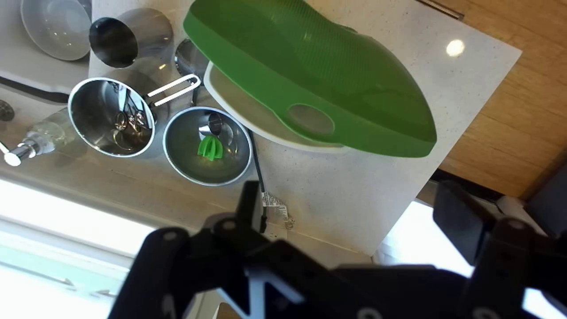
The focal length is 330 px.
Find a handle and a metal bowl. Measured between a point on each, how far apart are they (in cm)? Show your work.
Handle: pixel (189, 76), depth ≈ 59.5 cm
Metal bowl: pixel (217, 173), depth ≈ 77.2 cm
Offset in the image plane ≈ 18.4 cm
Depth offset = 77.2 − 59.5 = 17.7 cm
Distance = √(offset in the image plane² + depth offset²) = √(18.4² + 17.7²) = 25.5 cm
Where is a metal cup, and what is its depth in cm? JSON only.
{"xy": [130, 36], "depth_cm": 52.2}
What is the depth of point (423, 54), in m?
0.669
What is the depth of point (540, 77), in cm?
158.7
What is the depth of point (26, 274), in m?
0.625
